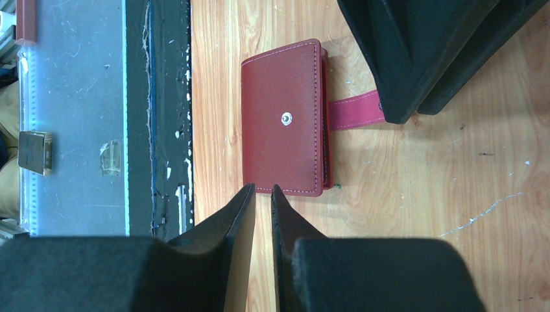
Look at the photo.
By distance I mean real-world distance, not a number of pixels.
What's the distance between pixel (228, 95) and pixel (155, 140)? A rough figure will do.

Best guess: 12 cm.

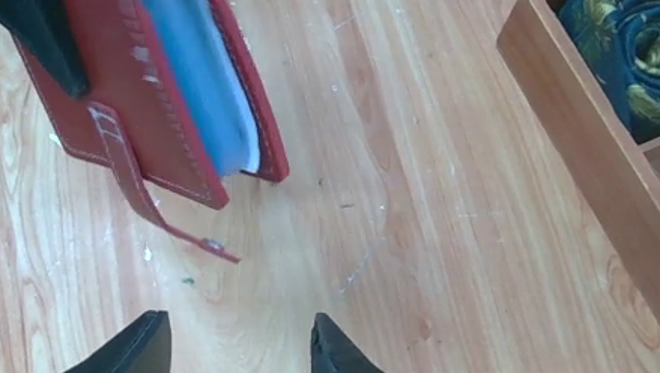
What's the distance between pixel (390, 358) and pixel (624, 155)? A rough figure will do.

Best guess: 14 cm.

